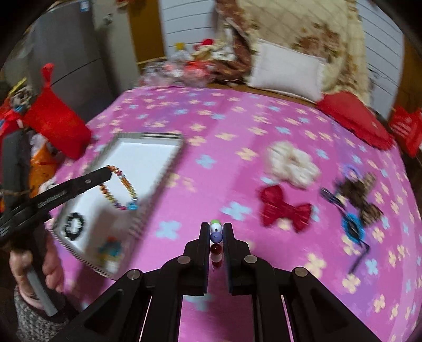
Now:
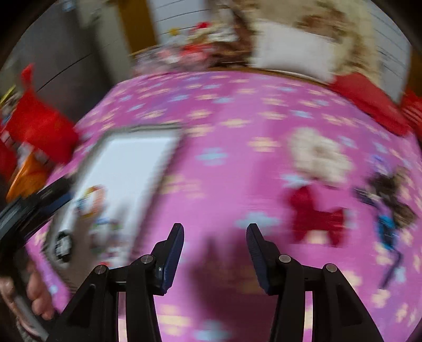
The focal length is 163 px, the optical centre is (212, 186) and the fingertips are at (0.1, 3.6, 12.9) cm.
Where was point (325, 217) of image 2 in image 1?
[291, 210]
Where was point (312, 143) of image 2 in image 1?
[287, 154]
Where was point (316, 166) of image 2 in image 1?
[287, 171]
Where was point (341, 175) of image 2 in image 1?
[310, 179]
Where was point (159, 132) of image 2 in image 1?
[163, 140]
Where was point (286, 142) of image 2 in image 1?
[266, 152]
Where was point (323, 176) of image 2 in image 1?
[293, 179]
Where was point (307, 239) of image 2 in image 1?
[274, 225]
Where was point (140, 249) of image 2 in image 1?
[144, 227]
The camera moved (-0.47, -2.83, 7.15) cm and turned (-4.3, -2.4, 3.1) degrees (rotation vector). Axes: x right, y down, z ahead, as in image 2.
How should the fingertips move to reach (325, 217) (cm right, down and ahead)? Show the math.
Match in image 1: (291, 210)
Lens distortion: too large to triangulate
Estimated depth ≈ 16.9 cm
Right of the camera ≈ 14.5 cm
Down from the camera ≈ 3.9 cm
Offset = (right, down, depth) − fingertips = (14.5, 3.9, 16.9) − (0.1, 3.6, 12.9) = (14.4, 0.3, 4.0) cm
Would closing now pinch that exact spot? no
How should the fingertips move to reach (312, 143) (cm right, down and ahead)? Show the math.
Match in image 1: (287, 154)
Lens distortion: too large to triangulate
Estimated depth ≈ 22.4 cm
Right of the camera ≈ 16.3 cm
Down from the camera ≈ -7.1 cm
Offset = (right, down, depth) − fingertips = (16.3, -7.1, 22.4) − (0.1, 3.6, 12.9) = (16.2, -10.7, 9.5) cm
Would closing now pinch that exact spot? no
